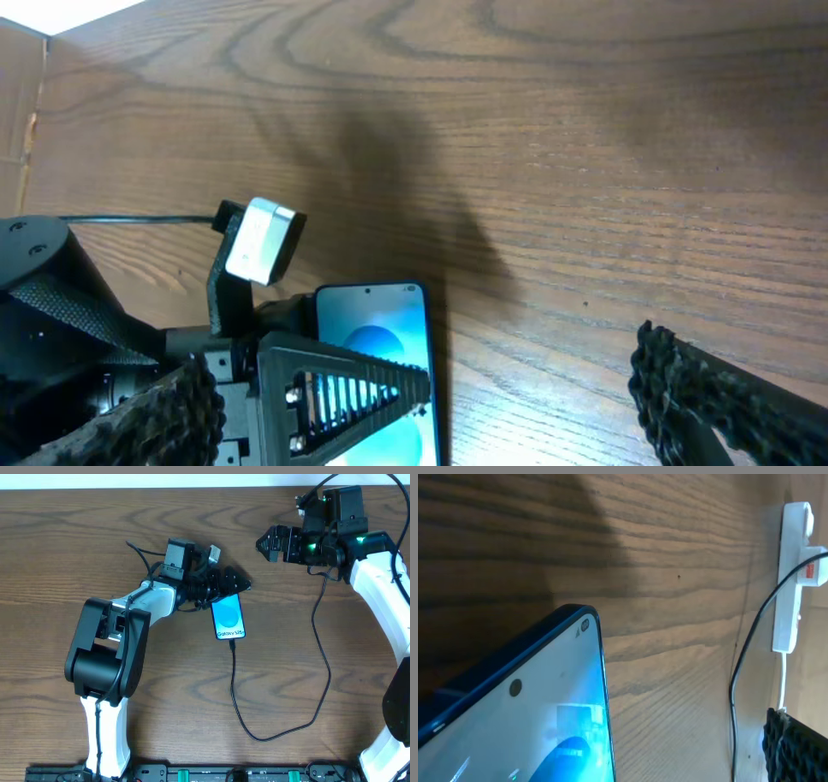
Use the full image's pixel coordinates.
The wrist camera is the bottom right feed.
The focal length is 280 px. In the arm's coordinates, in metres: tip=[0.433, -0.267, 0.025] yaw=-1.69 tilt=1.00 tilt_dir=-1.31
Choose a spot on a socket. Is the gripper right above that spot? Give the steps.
Socket: pixel (794, 576)
Going straight down, the gripper lands at: (579, 701)
Offset right in the picture ≈ 0.342 m
Offset up in the picture ≈ 0.065 m
Picture right, in the arm's axes = (cos(yaw), sin(yaw)) = (cos(-1.69), sin(-1.69)) = (-0.119, -0.993)
Picture up, in the arm's axes = (-sin(yaw), cos(yaw)) = (0.993, -0.119)
Move = offset right · picture right + offset up · picture up = 0.342 · (-0.119, -0.993) + 0.065 · (0.993, -0.119) = (0.024, -0.347) m
Target = tip + move = (0.433, -0.267) + (0.024, -0.347) = (0.457, -0.614) m
Length of the move = √(0.024² + (-0.347)²) = 0.348 m
Lined up (within 0.02 m)? 0.348 ≥ 0.02, so no
